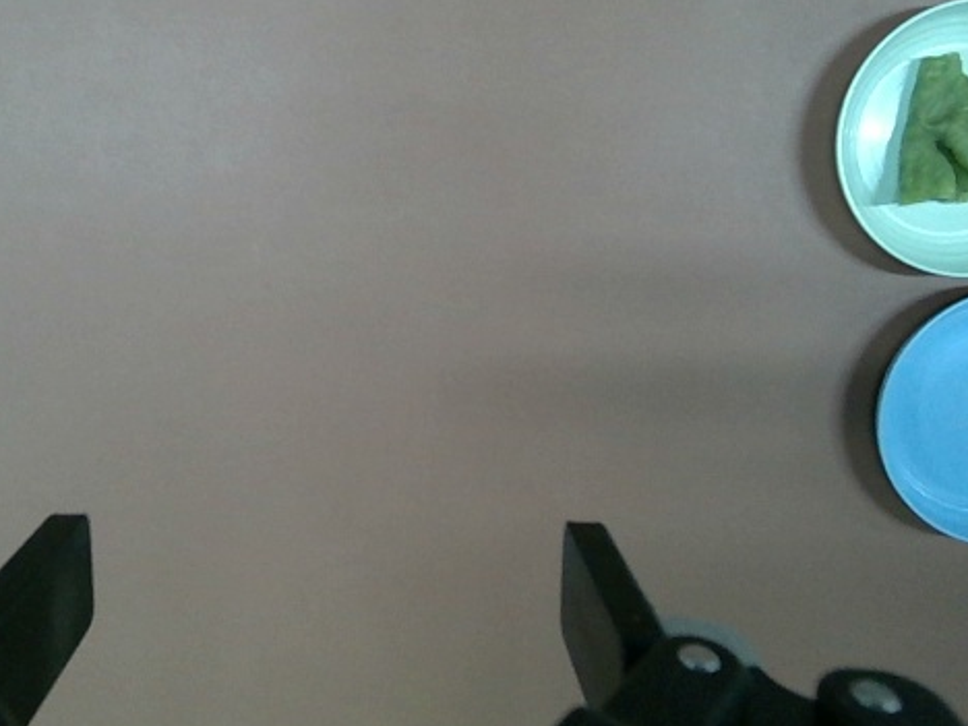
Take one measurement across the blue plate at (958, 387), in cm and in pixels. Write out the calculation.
True size ≈ 17.6 cm
Opposite edges: (955, 305), (955, 536)
Size in the image = 536 - 305 = 231 px
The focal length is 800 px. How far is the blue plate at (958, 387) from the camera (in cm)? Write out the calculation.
Distance from the camera = focal length × true size / size in the image = 800 × 17.6 / 231 = 61.0 cm
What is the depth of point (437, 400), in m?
0.613
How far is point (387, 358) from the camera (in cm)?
61.1
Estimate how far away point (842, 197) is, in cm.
59.5
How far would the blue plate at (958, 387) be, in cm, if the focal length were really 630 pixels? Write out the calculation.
Distance from the camera = focal length × true size / size in the image = 630 × 17.6 / 231 = 48.0 cm
